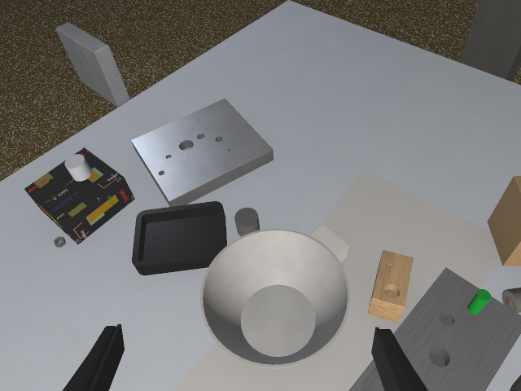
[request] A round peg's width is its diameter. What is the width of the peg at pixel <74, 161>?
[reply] 27 millimeters
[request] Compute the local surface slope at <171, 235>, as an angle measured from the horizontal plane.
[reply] 0°
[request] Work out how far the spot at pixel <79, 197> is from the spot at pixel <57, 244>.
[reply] 72 millimeters
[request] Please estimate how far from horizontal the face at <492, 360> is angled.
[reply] 0°
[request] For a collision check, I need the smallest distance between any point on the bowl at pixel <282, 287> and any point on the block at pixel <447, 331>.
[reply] 36 millimeters
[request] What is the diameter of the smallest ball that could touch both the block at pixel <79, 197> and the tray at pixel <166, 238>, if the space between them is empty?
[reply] 45 millimeters
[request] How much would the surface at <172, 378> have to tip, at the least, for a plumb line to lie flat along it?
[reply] 90°
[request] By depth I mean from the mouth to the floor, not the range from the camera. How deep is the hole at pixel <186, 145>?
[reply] 17 millimeters
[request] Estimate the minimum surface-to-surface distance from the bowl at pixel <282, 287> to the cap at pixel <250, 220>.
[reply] 59 millimeters
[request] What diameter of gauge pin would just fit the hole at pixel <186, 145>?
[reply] 23 millimeters
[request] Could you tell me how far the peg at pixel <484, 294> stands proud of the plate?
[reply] 30 millimeters
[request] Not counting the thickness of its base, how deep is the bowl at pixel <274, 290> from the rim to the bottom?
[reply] 72 millimeters
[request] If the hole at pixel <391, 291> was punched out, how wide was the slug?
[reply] 17 millimeters
